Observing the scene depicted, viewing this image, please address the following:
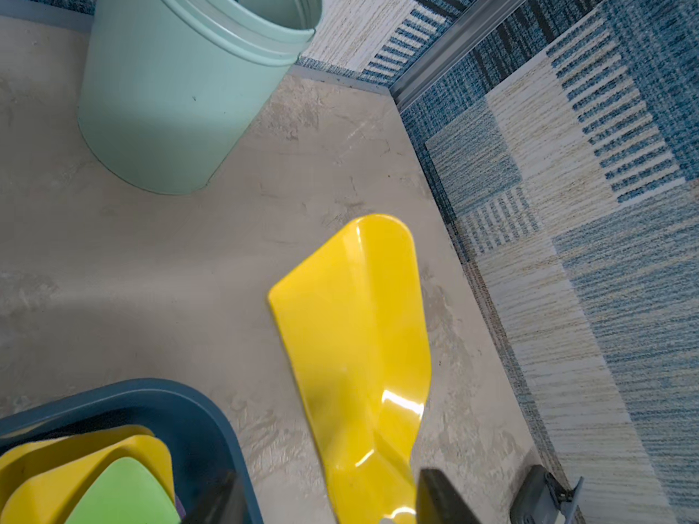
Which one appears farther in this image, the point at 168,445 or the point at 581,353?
the point at 581,353

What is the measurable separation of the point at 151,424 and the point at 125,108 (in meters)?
0.18

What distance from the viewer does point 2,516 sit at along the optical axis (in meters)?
0.14

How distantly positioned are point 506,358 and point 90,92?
0.59m

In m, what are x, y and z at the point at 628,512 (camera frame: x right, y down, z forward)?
(0.381, 0.323, 0.513)

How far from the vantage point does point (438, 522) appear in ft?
0.25

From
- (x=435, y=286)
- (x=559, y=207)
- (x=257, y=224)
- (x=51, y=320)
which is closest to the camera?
(x=51, y=320)

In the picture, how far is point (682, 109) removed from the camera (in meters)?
0.43

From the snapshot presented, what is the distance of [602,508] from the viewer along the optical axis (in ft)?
1.75

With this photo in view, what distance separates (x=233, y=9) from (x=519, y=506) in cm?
51.8

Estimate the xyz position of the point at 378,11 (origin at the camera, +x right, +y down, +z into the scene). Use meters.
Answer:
(0.034, -0.289, 0.472)

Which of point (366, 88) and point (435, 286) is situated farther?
point (366, 88)

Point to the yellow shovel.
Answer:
(358,358)

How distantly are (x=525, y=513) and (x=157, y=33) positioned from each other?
534mm

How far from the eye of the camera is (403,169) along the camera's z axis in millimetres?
537

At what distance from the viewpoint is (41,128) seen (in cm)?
24.2

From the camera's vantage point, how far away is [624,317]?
0.49m

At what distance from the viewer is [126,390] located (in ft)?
0.54
